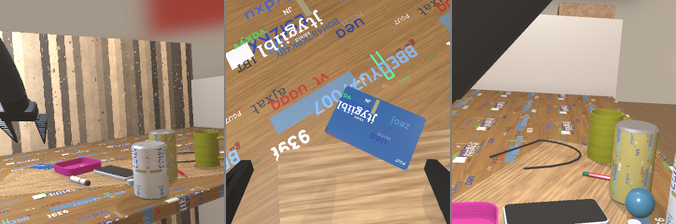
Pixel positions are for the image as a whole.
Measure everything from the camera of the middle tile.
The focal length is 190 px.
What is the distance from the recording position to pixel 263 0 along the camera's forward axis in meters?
0.23

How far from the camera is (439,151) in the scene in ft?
0.57

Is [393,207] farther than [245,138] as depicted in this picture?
No

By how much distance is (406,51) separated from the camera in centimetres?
20.1

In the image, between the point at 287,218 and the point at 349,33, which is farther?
the point at 349,33

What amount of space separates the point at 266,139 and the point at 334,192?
0.281 ft

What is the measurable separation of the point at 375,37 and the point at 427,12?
6.5 centimetres

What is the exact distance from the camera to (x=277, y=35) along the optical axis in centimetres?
22.1

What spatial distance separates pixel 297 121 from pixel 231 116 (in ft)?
0.23

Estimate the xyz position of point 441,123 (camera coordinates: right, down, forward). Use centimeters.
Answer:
(10.1, 1.1, 18.0)

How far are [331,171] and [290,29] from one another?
166mm

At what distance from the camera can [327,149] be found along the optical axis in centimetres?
18.4

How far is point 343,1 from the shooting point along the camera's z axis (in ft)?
0.73

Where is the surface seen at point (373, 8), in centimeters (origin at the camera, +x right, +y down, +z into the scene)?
(4.1, -12.0, 21.7)

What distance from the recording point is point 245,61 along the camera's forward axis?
0.713 feet

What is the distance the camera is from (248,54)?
219 mm
